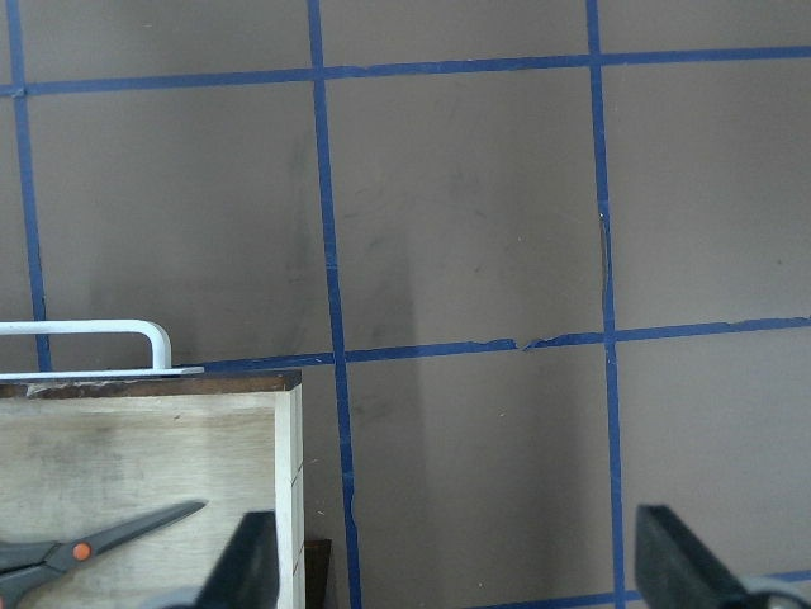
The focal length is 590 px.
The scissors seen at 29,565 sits 0.347 metres from the gripper's fingertips.
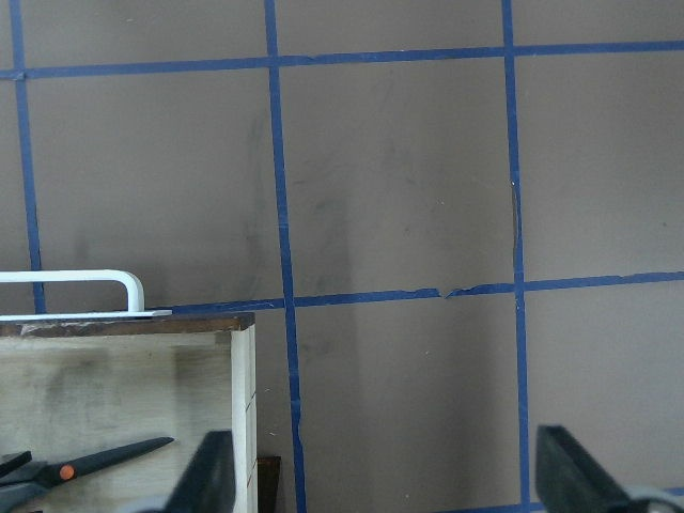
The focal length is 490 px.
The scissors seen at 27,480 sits 0.329 metres from the gripper's fingertips.
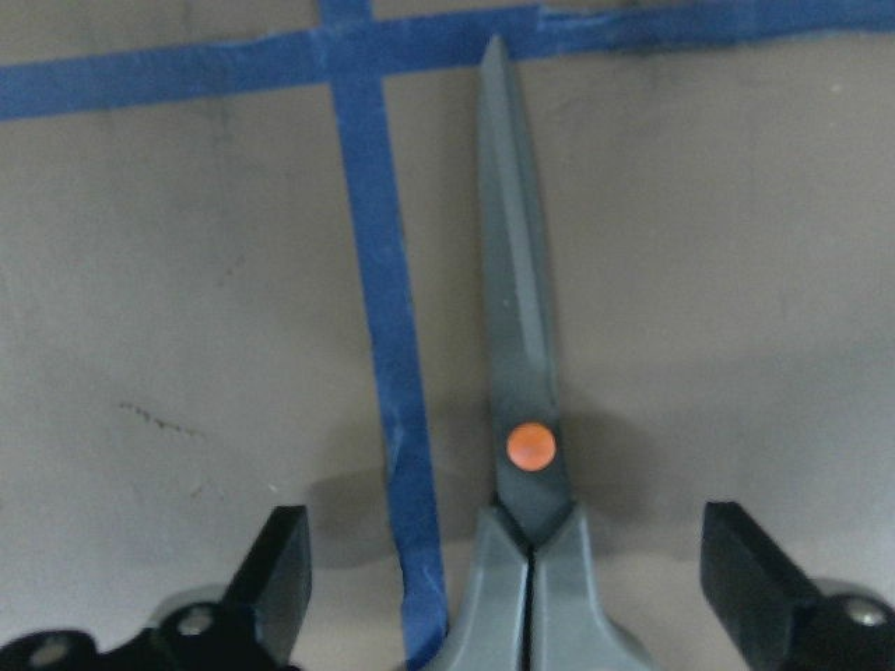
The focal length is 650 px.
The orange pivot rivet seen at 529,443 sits 0.043 metres from the gripper's fingertips.
